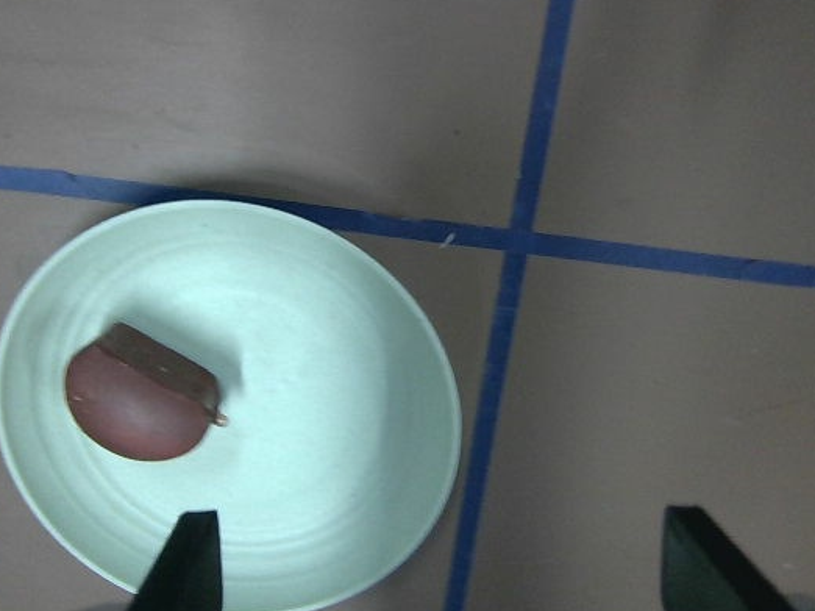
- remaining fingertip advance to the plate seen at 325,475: 175 millimeters.
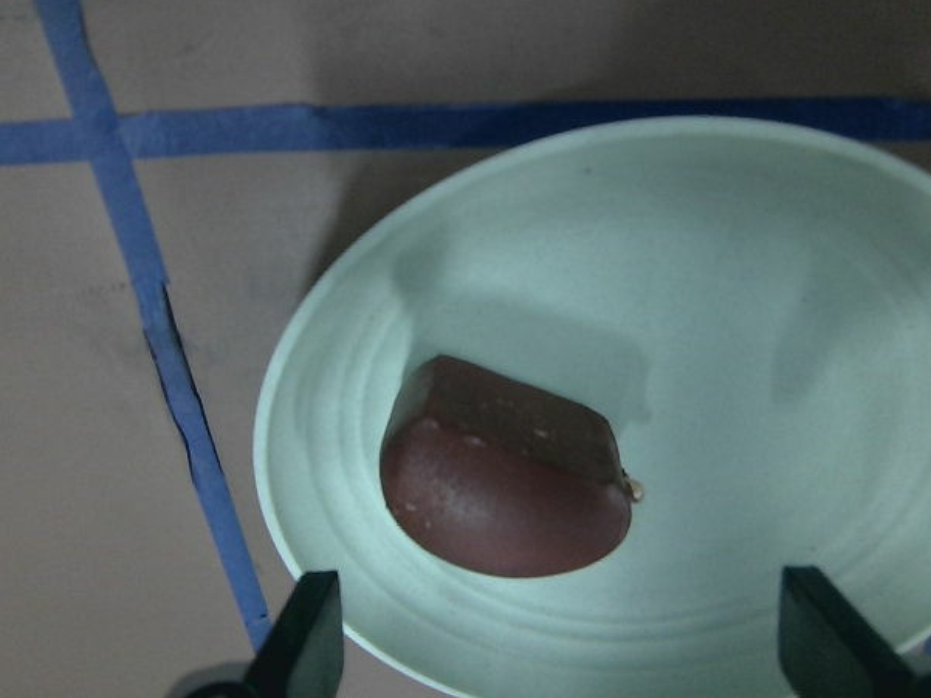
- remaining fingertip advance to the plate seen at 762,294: 22 millimeters.
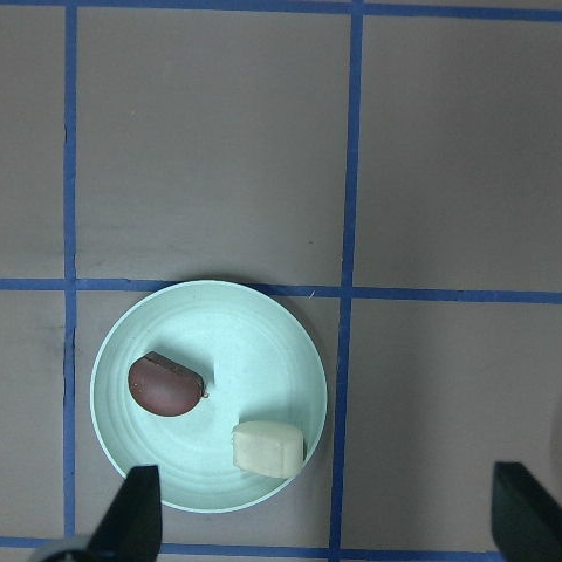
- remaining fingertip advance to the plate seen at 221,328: 316 millimeters.
